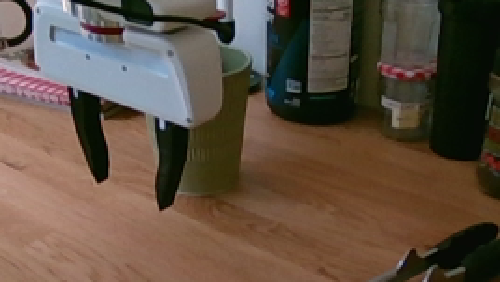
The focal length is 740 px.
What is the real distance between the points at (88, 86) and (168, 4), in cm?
14.1
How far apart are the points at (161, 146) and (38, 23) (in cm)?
16.1
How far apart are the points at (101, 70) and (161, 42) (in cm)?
9.2
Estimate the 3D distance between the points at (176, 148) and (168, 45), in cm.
10.7
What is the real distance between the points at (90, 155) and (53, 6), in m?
0.14
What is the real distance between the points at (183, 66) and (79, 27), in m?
0.12
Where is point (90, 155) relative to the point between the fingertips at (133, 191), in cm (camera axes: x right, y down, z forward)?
-4.1, -3.4, 0.0
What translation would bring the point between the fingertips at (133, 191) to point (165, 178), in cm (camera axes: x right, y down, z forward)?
3.7, -0.8, -5.1
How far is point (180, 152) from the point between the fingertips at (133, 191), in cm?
7.9
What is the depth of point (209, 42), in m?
0.58
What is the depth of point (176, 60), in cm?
56.4
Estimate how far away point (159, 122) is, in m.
0.62
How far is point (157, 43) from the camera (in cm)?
56.7
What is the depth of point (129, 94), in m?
0.62
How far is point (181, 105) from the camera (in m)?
0.59
